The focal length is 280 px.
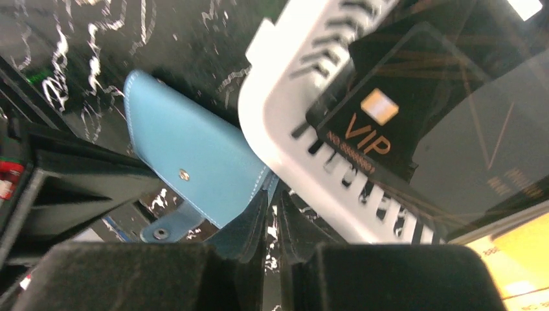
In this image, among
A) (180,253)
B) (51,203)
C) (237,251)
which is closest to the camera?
(180,253)

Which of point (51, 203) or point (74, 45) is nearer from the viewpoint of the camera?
point (51, 203)

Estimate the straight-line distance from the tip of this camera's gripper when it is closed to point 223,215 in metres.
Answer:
0.04

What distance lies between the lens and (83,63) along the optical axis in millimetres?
206

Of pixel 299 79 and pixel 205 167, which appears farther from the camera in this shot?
pixel 205 167

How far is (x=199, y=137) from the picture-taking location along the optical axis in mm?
154

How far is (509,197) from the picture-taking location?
0.10m

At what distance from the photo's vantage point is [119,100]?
0.677ft

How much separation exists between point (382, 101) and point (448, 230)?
0.07 metres

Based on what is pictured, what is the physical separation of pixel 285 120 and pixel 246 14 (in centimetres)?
5.6

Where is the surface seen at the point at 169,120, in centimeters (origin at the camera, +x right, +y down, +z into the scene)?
(-6.1, -2.2, 16.1)

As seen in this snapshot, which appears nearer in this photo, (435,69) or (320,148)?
(435,69)

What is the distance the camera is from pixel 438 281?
0.103ft

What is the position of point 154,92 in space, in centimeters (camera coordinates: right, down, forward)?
(-6.9, -3.8, 16.0)

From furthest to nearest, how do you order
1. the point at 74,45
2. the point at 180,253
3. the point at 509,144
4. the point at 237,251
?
the point at 74,45 → the point at 509,144 → the point at 237,251 → the point at 180,253

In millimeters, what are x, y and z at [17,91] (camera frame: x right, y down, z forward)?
(-259, -68, 280)

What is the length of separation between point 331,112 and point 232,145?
0.06 meters

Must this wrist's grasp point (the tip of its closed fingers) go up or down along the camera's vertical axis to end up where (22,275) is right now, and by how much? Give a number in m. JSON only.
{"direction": "down", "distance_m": 0.049}

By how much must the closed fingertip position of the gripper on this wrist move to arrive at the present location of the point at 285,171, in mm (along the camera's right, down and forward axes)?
(6, -14, -40)

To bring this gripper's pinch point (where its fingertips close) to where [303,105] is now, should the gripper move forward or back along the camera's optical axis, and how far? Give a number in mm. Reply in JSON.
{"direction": "back", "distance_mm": 27}

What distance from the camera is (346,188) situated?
0.377 feet

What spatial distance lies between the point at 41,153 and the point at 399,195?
18.2cm

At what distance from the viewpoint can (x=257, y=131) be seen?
10.7 cm

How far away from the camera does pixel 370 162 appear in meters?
0.12

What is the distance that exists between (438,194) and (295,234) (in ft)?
0.21

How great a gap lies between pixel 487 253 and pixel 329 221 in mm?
65

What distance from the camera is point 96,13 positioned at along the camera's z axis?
175 millimetres
